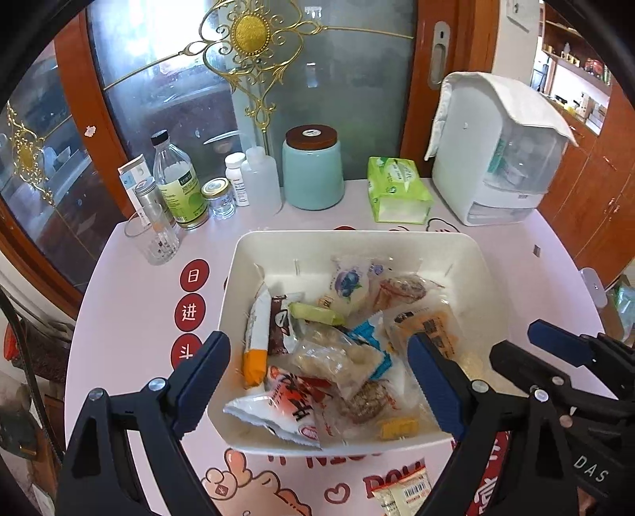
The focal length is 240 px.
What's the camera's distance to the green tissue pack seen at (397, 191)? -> I'd say 37.3 cm.
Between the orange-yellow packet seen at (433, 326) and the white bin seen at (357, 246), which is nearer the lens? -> Going with the orange-yellow packet.
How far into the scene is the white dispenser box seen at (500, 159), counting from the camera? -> 32.3 cm.
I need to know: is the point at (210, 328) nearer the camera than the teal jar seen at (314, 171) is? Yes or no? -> Yes
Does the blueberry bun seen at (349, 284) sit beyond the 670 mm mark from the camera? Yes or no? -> No
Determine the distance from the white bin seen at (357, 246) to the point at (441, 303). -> 13.2 cm
